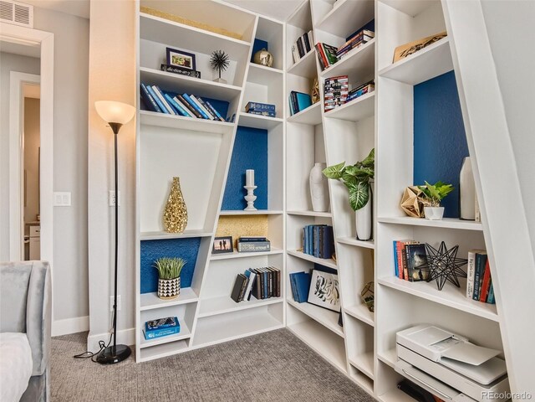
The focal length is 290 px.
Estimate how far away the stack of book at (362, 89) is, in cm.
170.5
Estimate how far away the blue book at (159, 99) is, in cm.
192.3
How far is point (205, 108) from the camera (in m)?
2.047
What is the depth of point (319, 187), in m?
2.156
